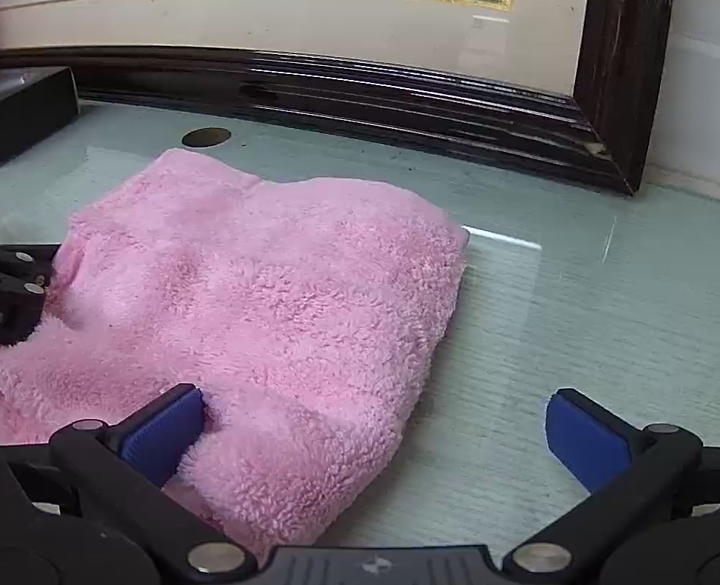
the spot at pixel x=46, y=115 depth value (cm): 37.3
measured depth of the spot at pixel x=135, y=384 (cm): 14.2
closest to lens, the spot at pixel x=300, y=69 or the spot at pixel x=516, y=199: spot at pixel x=516, y=199
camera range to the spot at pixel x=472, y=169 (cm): 32.4
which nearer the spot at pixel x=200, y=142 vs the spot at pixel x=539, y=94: spot at pixel x=539, y=94
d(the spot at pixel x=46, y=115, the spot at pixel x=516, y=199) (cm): 35.8
